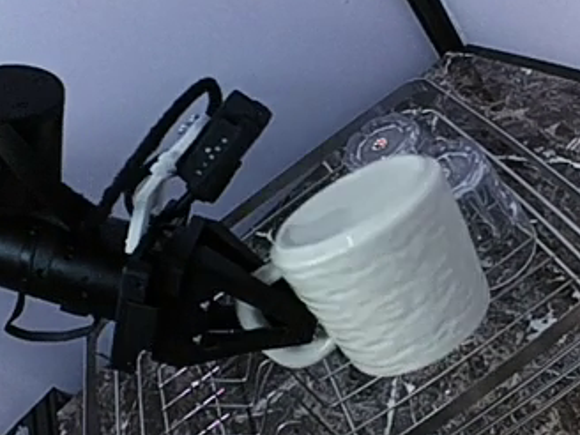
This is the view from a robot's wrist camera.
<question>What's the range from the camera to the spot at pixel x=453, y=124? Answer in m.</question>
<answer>0.641 m</answer>
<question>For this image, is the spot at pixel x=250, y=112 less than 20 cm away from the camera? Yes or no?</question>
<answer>no</answer>
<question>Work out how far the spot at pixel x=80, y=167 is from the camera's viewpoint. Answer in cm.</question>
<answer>69.1 cm</answer>
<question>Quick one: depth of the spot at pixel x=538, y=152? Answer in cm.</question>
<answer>53.8 cm</answer>
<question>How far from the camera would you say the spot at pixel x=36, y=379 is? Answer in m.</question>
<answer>0.766 m</answer>
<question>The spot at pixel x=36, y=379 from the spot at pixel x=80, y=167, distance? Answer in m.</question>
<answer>0.306 m</answer>
